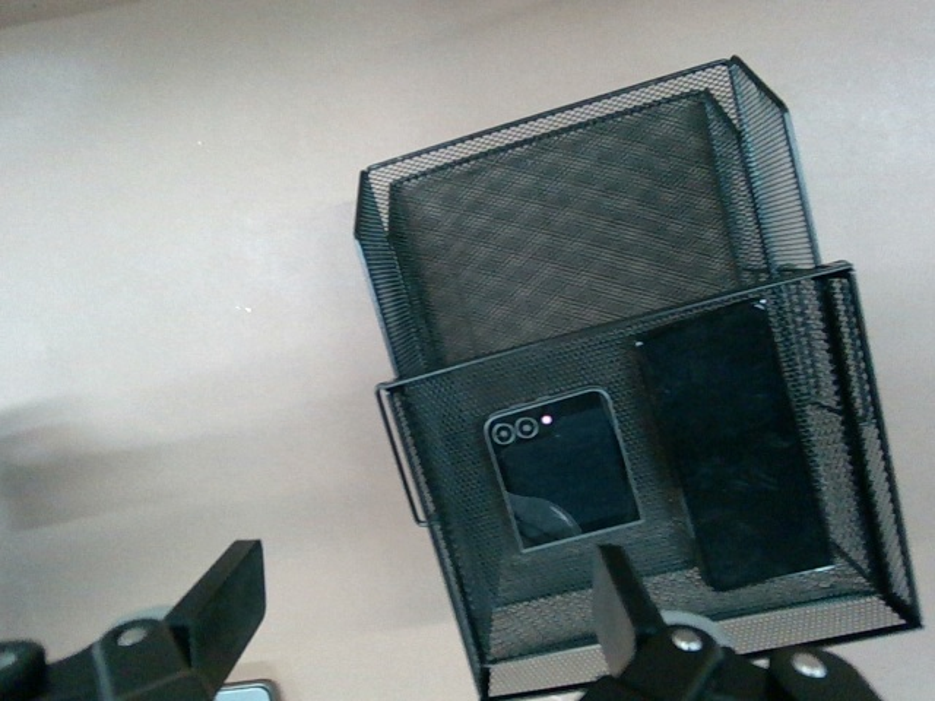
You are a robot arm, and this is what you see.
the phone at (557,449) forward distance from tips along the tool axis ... 15.2 centimeters
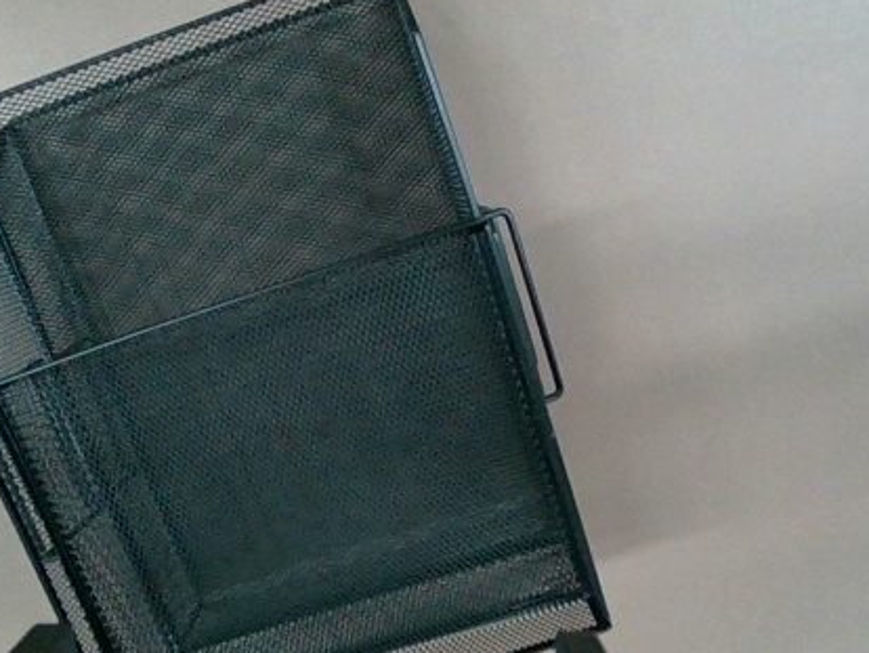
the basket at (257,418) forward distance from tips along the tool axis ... 34.1 centimeters
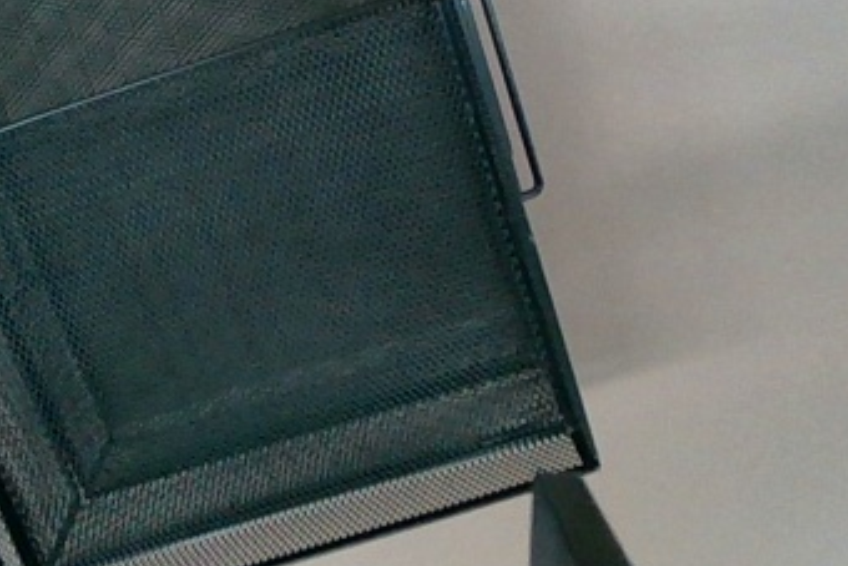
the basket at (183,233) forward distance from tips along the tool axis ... 34.1 centimeters
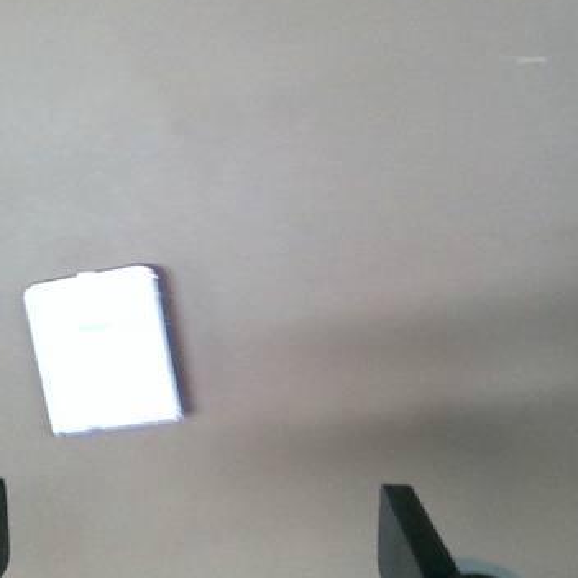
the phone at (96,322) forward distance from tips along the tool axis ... 20.0 centimeters
